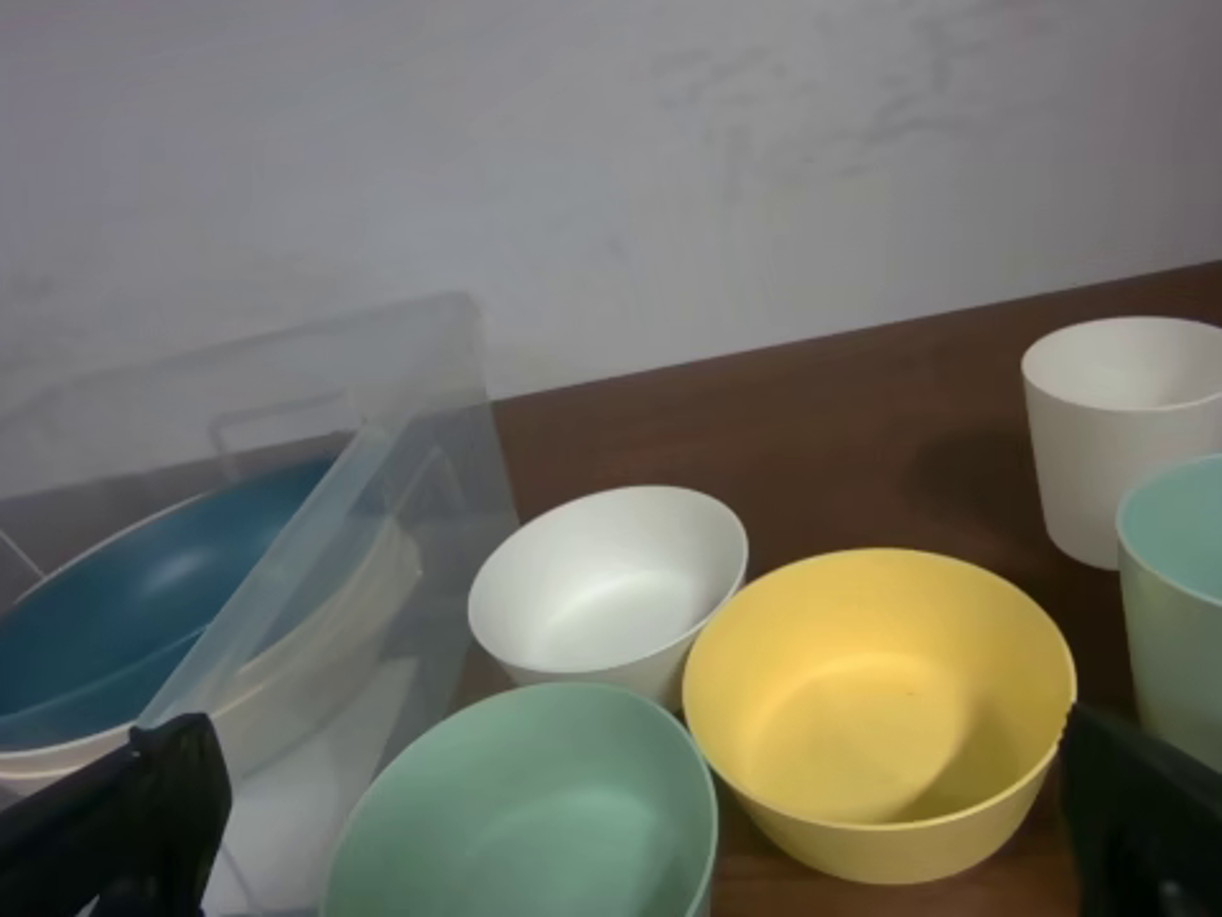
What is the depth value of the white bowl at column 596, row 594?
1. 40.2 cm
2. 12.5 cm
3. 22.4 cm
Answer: 1
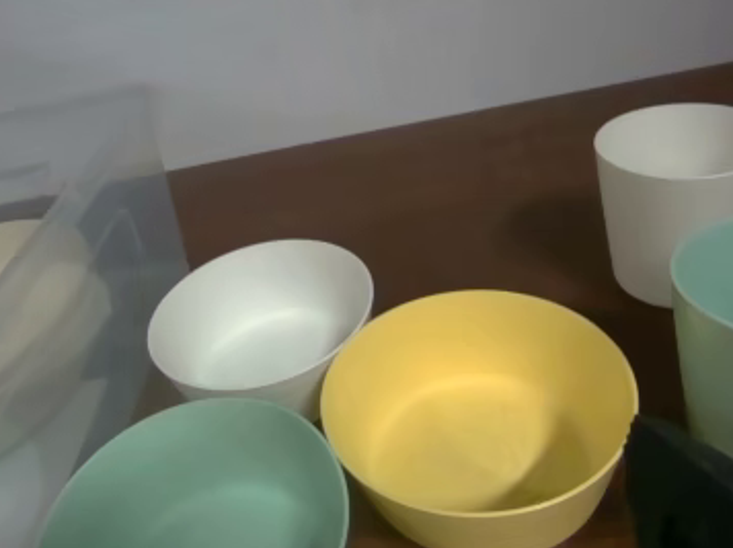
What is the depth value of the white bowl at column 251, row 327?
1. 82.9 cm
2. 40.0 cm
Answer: 2
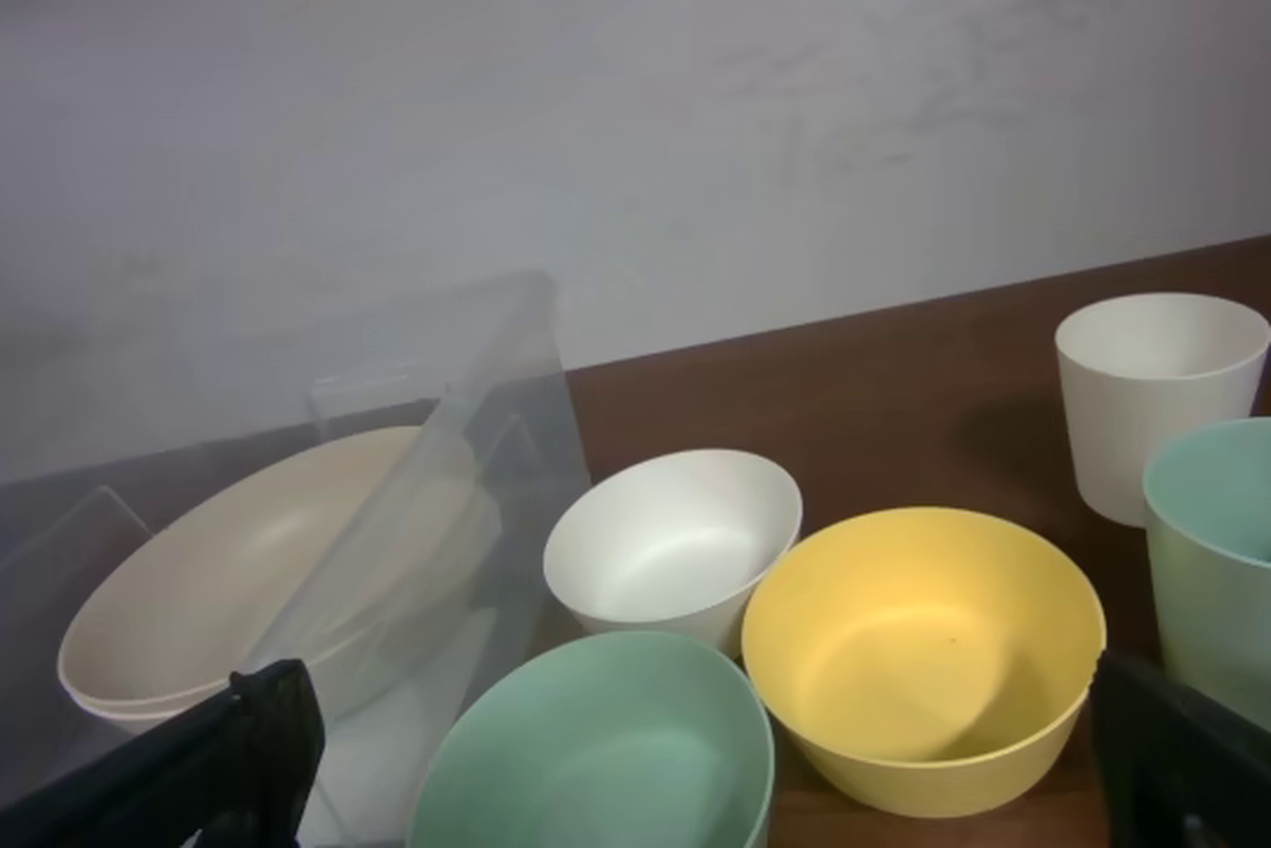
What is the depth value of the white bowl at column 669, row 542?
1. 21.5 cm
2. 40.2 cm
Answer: 2
